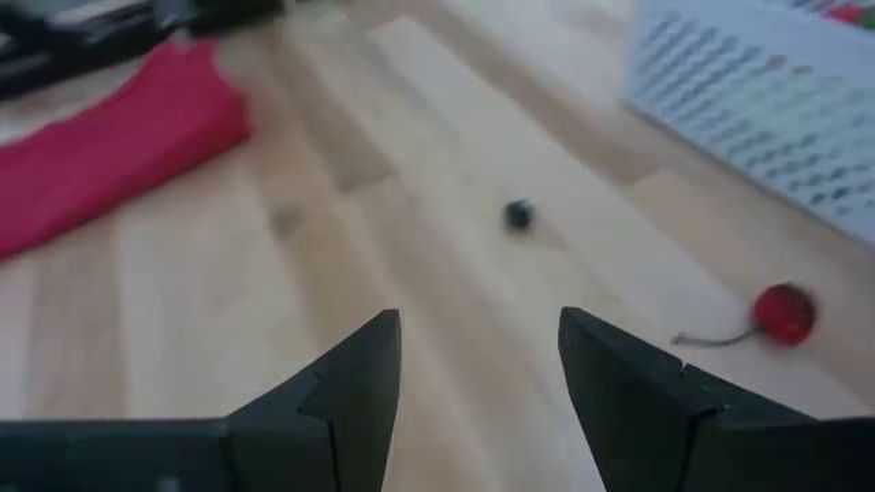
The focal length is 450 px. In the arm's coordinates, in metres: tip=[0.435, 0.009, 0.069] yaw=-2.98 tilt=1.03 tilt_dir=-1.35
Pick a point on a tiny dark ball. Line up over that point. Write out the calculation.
Tiny dark ball: pixel (517, 213)
Spot straight below the gripper: (488, 426)
Gap right in the image ≈ 0.021 m
Gap up in the image ≈ 0.102 m
Image right, in the arm's axes = (cos(yaw), sin(yaw)) = (cos(-2.98), sin(-2.98)) = (-0.987, -0.161)
Image up, in the arm's axes = (-sin(yaw), cos(yaw)) = (0.161, -0.987)
Move = gap right · image right + gap up · image up = 0.021 · (-0.987, -0.161) + 0.102 · (0.161, -0.987) = (-0.004, -0.104) m
Target = tip + move = (0.435, 0.009) + (-0.004, -0.104) = (0.431, -0.095) m
Length of the move = √((-0.004)² + (-0.104)²) = 0.104 m
Lined up before the move (within 0.02 m)? 0.104 ≥ 0.02, so no
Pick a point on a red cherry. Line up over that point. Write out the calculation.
Red cherry: pixel (782, 312)
Spot straight below the gripper: (488, 426)
Gap right in the image ≈ 0.118 m
Gap up in the image ≈ 0.034 m
Image right, in the arm's axes = (cos(yaw), sin(yaw)) = (cos(-2.98), sin(-2.98)) = (-0.987, -0.161)
Image up, in the arm's axes = (-sin(yaw), cos(yaw)) = (0.161, -0.987)
Move = gap right · image right + gap up · image up = 0.118 · (-0.987, -0.161) + 0.034 · (0.161, -0.987) = (-0.111, -0.053) m
Target = tip + move = (0.435, 0.009) + (-0.111, -0.053) = (0.324, -0.044) m
Length of the move = √((-0.111)² + (-0.053)²) = 0.123 m
Lined up before the move (within 0.02 m)? 0.123 ≥ 0.02, so no
